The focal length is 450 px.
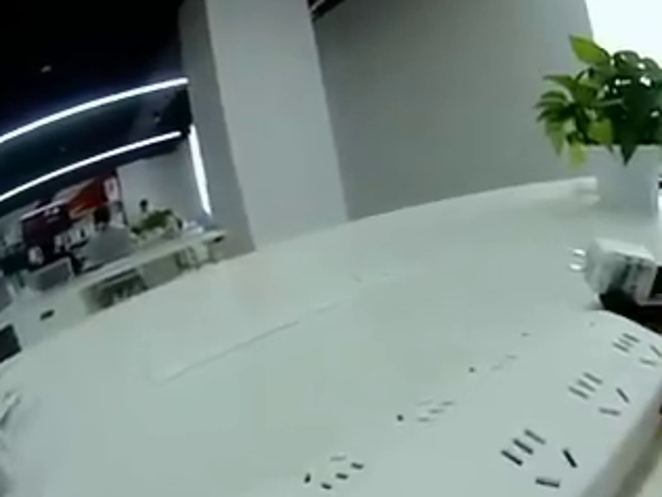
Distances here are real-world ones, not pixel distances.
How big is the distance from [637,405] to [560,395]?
2.9 centimetres

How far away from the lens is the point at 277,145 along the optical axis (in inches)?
106.70

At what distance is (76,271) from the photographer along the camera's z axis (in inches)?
144.01

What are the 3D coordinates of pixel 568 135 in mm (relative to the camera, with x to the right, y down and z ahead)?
(495, -279, 850)

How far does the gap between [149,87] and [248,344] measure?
185.65 inches

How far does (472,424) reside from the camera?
0.398 feet

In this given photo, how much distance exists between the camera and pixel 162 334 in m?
0.47

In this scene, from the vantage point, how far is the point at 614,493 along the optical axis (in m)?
0.11

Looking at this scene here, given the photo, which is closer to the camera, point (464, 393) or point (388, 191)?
point (464, 393)

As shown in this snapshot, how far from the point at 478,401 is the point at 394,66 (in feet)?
10.71

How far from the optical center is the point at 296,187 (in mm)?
2786

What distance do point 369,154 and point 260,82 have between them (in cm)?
119.4

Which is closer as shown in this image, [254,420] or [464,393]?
[464,393]

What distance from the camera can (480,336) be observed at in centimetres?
27.2

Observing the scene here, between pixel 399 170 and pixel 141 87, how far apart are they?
2.94 metres

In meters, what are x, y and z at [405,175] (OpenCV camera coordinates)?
(0.533, -0.560, 3.251)

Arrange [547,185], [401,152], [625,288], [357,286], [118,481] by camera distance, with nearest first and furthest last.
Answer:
[118,481] < [625,288] < [357,286] < [547,185] < [401,152]

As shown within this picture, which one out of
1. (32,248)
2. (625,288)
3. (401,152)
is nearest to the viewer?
(625,288)

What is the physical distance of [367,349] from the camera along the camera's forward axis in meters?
0.29

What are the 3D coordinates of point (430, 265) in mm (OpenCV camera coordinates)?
(111, 17, 489)

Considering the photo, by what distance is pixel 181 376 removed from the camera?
0.33 metres

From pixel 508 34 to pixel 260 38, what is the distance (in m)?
1.46
